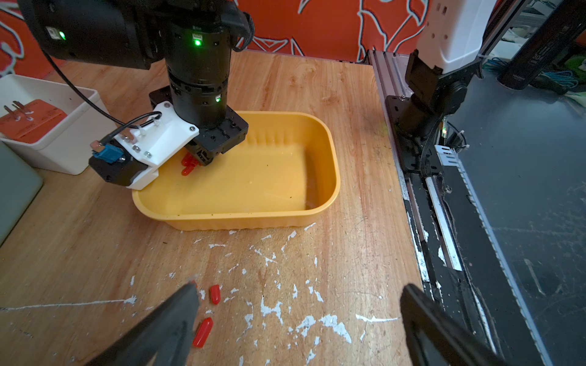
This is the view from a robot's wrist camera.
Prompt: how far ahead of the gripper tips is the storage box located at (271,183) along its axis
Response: 22.1 cm

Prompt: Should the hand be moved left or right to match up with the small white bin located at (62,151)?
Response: left

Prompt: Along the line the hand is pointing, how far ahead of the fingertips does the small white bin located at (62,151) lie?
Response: 19.6 cm

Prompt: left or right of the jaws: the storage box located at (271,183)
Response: left

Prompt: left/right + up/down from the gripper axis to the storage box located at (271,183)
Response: left by 3.9 cm, down by 6.7 cm

